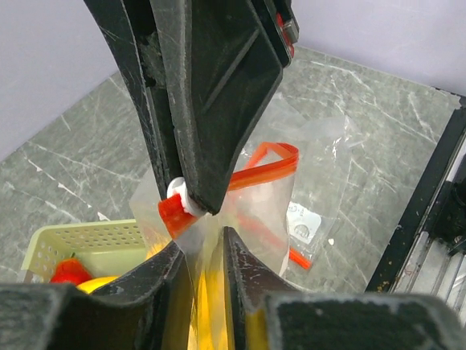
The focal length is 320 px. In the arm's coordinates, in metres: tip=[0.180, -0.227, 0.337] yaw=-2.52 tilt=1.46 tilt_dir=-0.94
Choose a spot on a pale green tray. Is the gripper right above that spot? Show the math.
Pale green tray: at (109, 247)
Spot straight below the gripper: (225, 235)
Gap right in the picture ≈ -0.209 m
Gap up in the picture ≈ 0.141 m, ignoring height (the point only appears below the landing spot because of the viewpoint)
Picture right, in the arm's axes = (cos(yaw), sin(yaw)) = (cos(-2.52), sin(-2.52)) = (-0.813, -0.582)
Picture up, in the arm's axes = (-sin(yaw), cos(yaw)) = (0.582, -0.813)
Move = gap right × picture right + gap up × picture up = -0.209 × (-0.813, -0.582) + 0.141 × (0.582, -0.813) = (0.252, 0.007) m
Goal = tip + move = (0.180, -0.227) + (0.252, 0.007) = (0.432, -0.220) m
Distance to move = √(0.252² + 0.007²) = 0.252 m
Lined up (within 0.02 m)? 0.252 ≥ 0.02, so no
